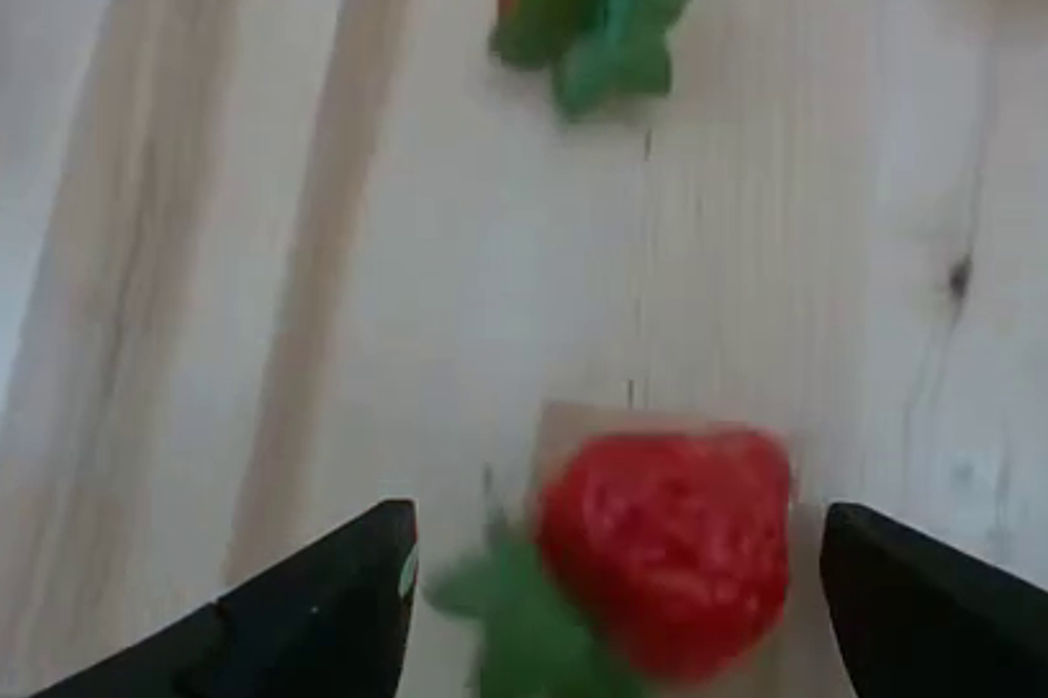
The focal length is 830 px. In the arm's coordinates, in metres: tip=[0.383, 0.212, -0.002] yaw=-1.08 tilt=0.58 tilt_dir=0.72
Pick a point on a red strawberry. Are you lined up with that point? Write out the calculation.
Red strawberry: pixel (663, 504)
Spot straight below the gripper: (623, 533)
Error right in the image ≈ 0.006 m
Error up in the image ≈ 0.003 m
Image right, in the arm's axes = (cos(yaw), sin(yaw)) = (cos(-1.08), sin(-1.08)) = (0.471, -0.882)
Image up, in the arm's axes = (-sin(yaw), cos(yaw)) = (0.882, 0.471)
Move = error right × image right + error up × image up = 0.006 × (0.471, -0.882) + 0.003 × (0.882, 0.471) = (0.005, -0.004) m
New position = tip + move = (0.383, 0.212) + (0.005, -0.004) = (0.388, 0.208) m
Distance to move = √(0.005² + (-0.004)²) = 0.006 m
Lined up (within 0.02 m)? 0.006 < 0.02, so yes
